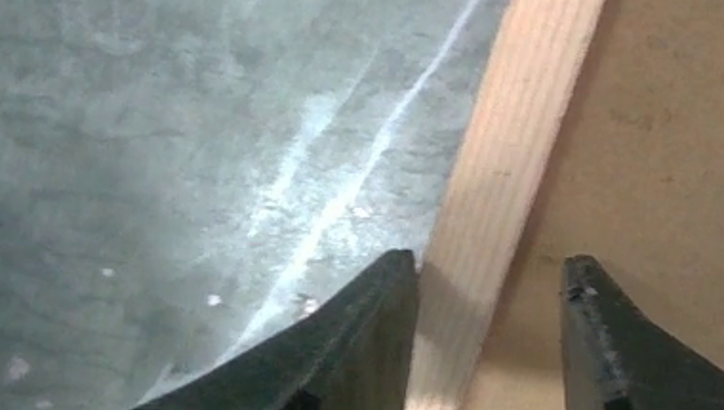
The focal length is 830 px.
Q: Compute the depth of the spot at (174, 290) in camera coordinates.
[A] 0.185m
[B] 0.528m
[C] 0.110m
[D] 0.313m
A: A
Q: I'm trying to tell which is farther from the camera, the spot at (250, 269) or the spot at (473, 225).
[A] the spot at (473, 225)
[B] the spot at (250, 269)
A: B
Q: What's the distance from my viewpoint to the spot at (180, 338)?
[A] 0.189m
[B] 0.556m
[C] 0.324m
A: A
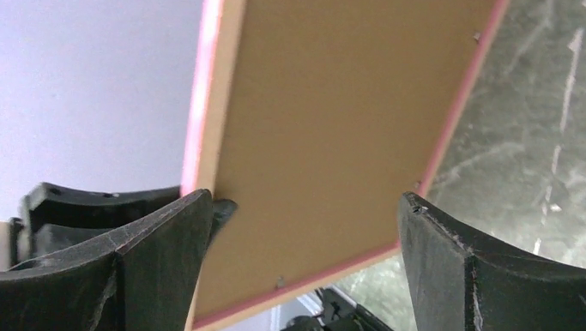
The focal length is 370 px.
Q: Compute the depth of the spot at (123, 79) in camera coordinates.
[A] 0.311m
[B] 1.235m
[C] 2.464m
[D] 0.619m
A: D
Q: I'm trying to tell which is farther from the camera, the spot at (268, 89) or the spot at (395, 107).
[A] the spot at (395, 107)
[B] the spot at (268, 89)
A: A
Q: What's the distance from my viewpoint to the spot at (336, 151)?
[A] 0.336m
[B] 1.009m
[C] 0.582m
A: A
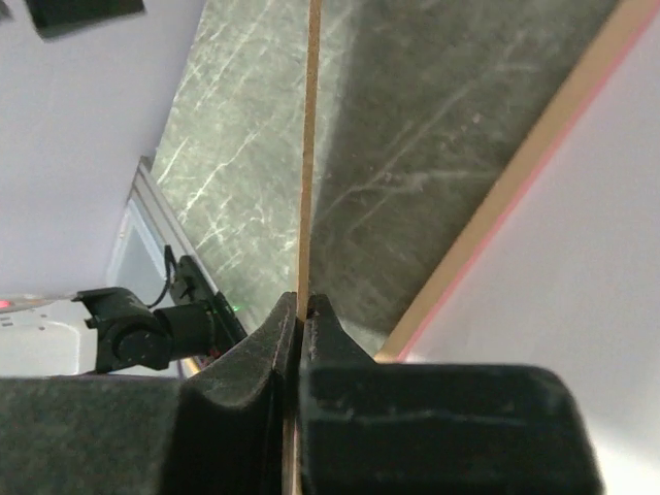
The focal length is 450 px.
Q: Compute the depth of the spot at (642, 409) in camera coordinates.
[A] 0.140m
[B] 0.442m
[C] 0.249m
[D] 0.788m
A: C
Q: I'm trying to tell which is farther from the camera, the spot at (450, 286) or the spot at (561, 137).
[A] the spot at (450, 286)
[B] the spot at (561, 137)
A: A
Q: What's the distance from my viewpoint to the spot at (260, 202)?
[A] 1.103m
[B] 0.482m
[C] 0.730m
A: B
